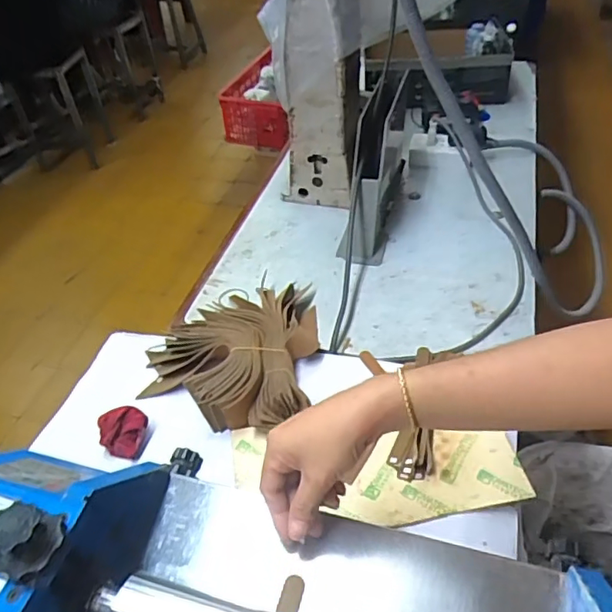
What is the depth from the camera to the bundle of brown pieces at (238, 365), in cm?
75.3
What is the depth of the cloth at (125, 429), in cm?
67.4
